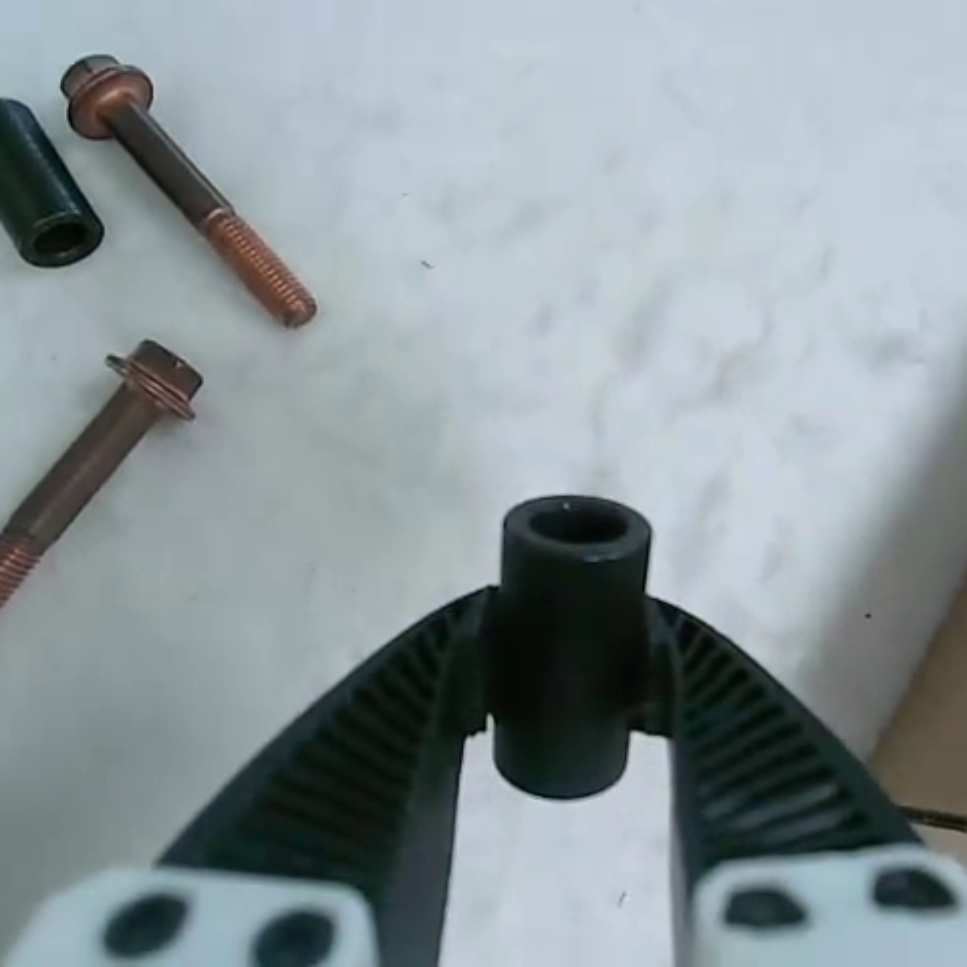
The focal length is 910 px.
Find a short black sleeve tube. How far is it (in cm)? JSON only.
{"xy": [573, 665], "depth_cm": 11.9}
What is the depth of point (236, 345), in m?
0.207
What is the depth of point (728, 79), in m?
0.248
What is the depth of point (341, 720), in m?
0.101
